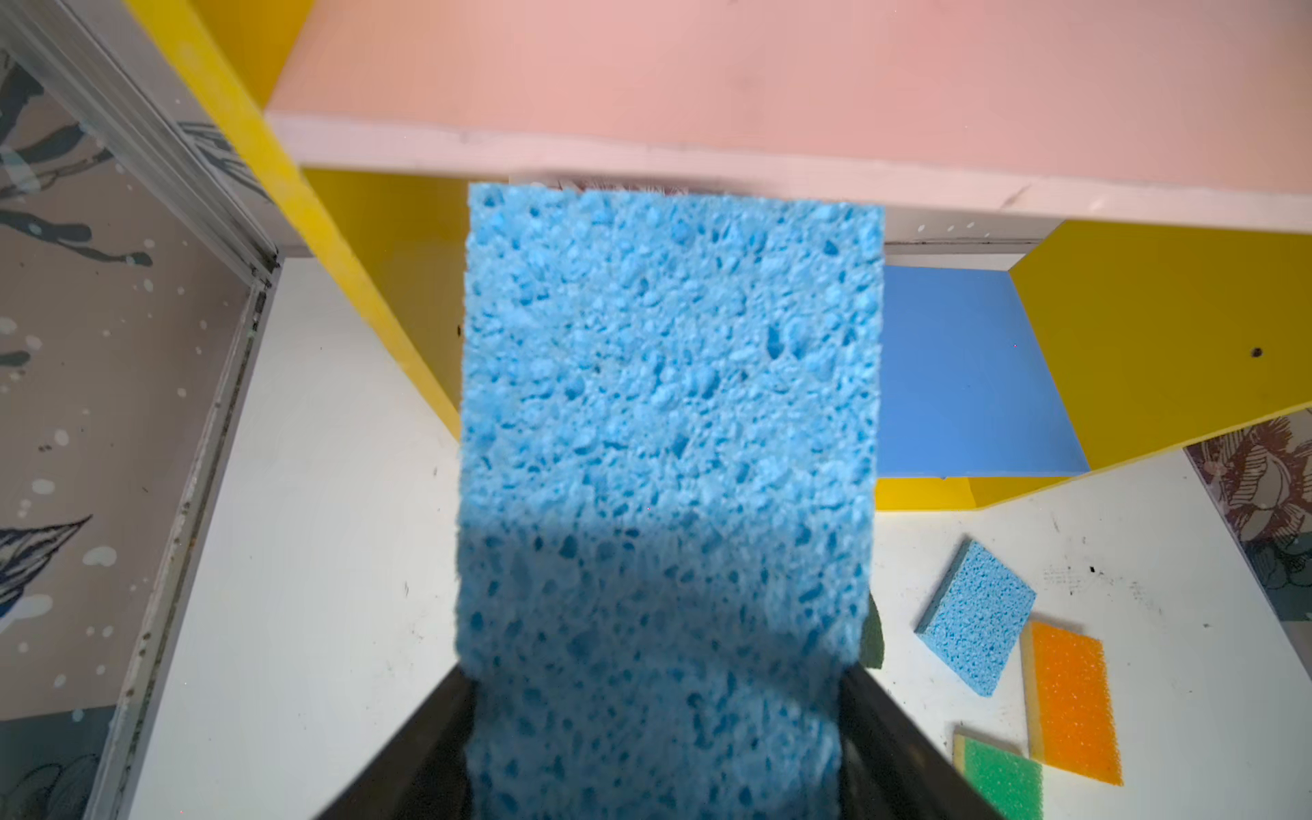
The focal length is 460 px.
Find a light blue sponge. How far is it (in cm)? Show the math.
Location: (672, 408)
Endpoints: (461, 500), (872, 514)
Span in pixels = √((872 - 461)² + (514 - 500)²) = 411 px
Physical span ≈ 7.1 cm
Distance = focal length · physical span / span in pixels = 460 · 7.1 / 411 = 7.9 cm
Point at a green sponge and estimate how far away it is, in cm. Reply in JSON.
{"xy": [1000, 773], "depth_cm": 40.4}
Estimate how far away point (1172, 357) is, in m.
0.34
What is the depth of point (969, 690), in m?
0.45
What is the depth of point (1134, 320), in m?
0.36
